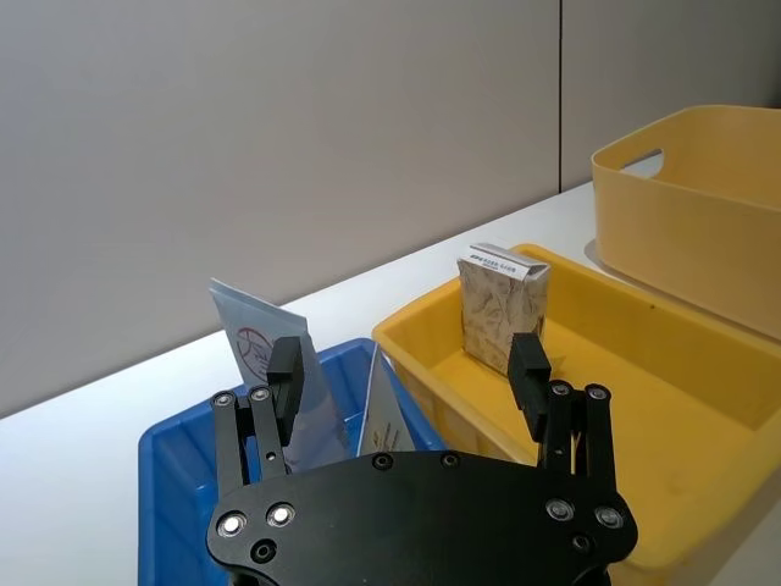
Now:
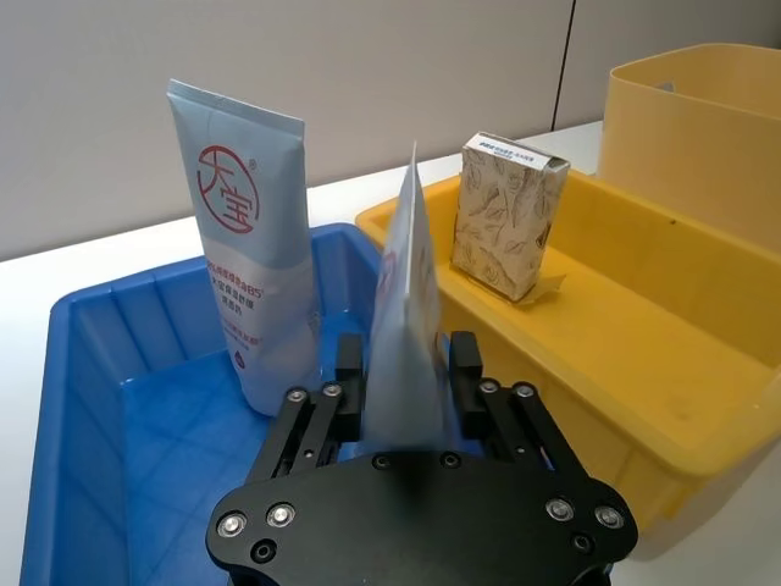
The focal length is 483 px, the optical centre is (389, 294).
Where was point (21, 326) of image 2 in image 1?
[114, 444]
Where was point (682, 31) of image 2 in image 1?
[675, 80]
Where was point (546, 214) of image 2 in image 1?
[534, 312]
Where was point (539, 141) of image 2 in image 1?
[547, 205]
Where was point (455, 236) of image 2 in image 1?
[464, 329]
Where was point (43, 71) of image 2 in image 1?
[116, 237]
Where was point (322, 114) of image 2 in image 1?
[342, 221]
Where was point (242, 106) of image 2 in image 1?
[262, 304]
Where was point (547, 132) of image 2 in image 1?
[555, 194]
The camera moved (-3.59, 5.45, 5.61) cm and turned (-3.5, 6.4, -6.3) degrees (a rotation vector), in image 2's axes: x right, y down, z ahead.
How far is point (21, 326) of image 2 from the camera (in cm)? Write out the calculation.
Same point in image 1: (114, 444)
Lens distortion: small
Corrected for the turn = (114, 444) rotated by (3.5, -6.4, 6.3) degrees = (28, 387)
Shift in y = 387 − 326 = 61 px
Pixels from centre = 387 − 294 = 93 px
Depth = (focal length × move down − pixels from centre × move ahead) ÷ shift = (483 × 5.45 − 93 × 5.61) ÷ 61 = (2632.35 − 521.73) ÷ 61 = 2110.62 ÷ 61 = 34.6 cm
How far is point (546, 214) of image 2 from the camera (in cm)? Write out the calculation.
Same point in image 1: (534, 312)
Lens distortion: small
Corrected for the turn = (534, 312) rotated by (3.5, -6.4, 6.3) degrees = (476, 295)
Shift in y = 295 − 214 = 81 px
Pixels from centre = 295 − 294 = 1 px
Depth = (focal length × move down − pixels from centre × move ahead) ÷ shift = (483 × 5.45 − 1 × 5.61) ÷ 81 = (2632.35 − 5.61) ÷ 81 = 2626.74 ÷ 81 = 32.4 cm
